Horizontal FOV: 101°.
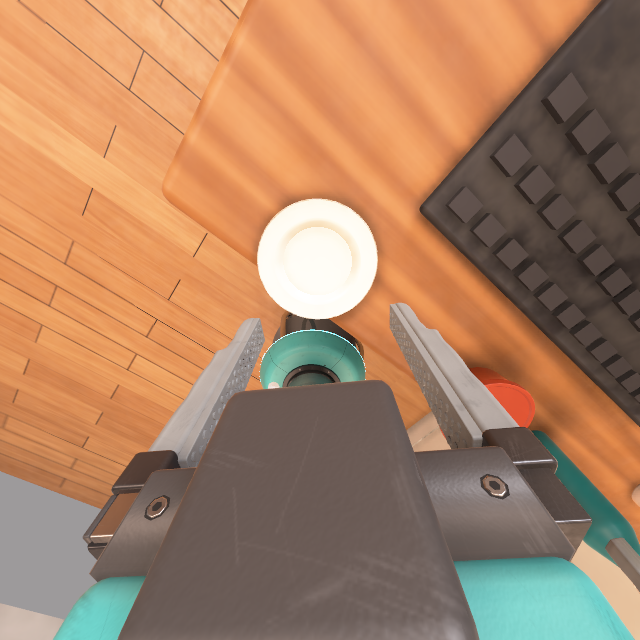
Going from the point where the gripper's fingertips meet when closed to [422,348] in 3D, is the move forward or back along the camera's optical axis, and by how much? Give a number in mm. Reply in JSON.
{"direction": "back", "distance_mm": 54}

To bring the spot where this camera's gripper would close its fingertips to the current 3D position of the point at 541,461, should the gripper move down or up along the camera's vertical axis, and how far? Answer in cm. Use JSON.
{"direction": "down", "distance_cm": 3.2}

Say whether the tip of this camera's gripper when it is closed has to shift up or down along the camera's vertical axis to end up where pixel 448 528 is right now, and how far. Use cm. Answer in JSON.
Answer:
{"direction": "down", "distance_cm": 3.4}

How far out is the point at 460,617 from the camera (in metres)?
0.022

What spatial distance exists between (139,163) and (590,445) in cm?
143.1

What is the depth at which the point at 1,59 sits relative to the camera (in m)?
0.819

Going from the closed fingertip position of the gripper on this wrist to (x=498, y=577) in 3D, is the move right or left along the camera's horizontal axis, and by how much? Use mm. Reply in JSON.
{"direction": "right", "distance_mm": 23}

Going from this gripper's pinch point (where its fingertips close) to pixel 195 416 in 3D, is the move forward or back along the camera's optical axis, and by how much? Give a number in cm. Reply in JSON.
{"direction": "back", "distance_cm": 7.7}

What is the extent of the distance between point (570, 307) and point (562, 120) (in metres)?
0.199

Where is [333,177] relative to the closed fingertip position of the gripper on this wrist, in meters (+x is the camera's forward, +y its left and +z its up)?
(0.112, -0.011, 0.154)

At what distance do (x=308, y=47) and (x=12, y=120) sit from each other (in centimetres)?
128.2

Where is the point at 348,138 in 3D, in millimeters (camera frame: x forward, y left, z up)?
(266, -29, 183)

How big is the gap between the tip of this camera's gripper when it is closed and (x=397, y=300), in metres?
0.199

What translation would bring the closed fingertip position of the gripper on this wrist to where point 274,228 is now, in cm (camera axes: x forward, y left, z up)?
(12.2, 5.3, 10.3)

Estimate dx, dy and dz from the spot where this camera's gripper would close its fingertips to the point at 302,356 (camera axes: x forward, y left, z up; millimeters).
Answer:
(641, 57, -110)

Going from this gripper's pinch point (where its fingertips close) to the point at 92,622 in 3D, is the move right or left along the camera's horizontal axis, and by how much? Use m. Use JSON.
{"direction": "left", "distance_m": 0.037}

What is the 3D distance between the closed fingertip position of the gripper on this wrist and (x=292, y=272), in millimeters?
167

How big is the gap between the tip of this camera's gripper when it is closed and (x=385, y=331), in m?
0.210

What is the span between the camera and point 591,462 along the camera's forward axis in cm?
47.0

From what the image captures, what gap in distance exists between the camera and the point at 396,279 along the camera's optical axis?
329 mm
